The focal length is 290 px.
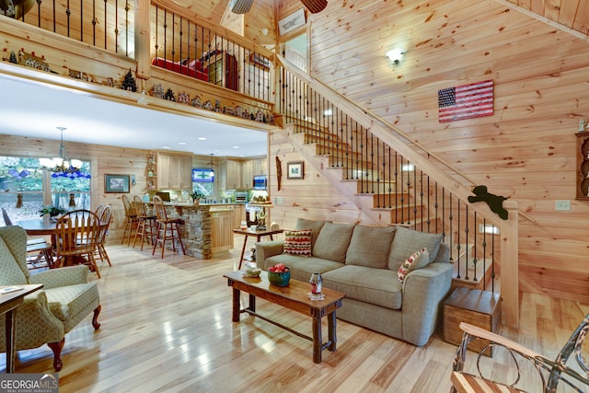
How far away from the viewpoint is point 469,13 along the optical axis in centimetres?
374

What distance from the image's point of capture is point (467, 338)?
4.75 feet

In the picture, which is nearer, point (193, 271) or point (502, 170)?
point (502, 170)

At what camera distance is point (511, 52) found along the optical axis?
11.4 feet

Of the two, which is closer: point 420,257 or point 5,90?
point 420,257

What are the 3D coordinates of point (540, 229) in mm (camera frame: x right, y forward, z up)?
(2950, 3426, -397)

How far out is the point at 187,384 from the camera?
1884 mm

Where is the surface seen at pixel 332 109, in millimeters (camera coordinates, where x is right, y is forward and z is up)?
(705, 5277, 1597)

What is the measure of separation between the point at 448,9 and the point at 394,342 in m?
4.28

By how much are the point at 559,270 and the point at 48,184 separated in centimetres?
890

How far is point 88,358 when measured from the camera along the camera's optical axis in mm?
2180

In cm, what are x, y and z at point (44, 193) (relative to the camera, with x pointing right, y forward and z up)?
(-532, 609, 6)

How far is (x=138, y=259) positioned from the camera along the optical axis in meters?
5.30

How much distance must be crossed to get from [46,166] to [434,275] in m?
6.34

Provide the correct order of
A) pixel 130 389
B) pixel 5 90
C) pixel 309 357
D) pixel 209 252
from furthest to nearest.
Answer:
pixel 209 252 → pixel 5 90 → pixel 309 357 → pixel 130 389

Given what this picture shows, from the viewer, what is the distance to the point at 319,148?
434 cm

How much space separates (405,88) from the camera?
4309mm

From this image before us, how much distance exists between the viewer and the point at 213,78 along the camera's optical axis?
246 inches

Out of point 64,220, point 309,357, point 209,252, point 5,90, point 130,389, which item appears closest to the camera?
point 130,389

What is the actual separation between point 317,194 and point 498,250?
251 centimetres

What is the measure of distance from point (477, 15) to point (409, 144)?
5.88 ft

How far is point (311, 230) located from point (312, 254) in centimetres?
34
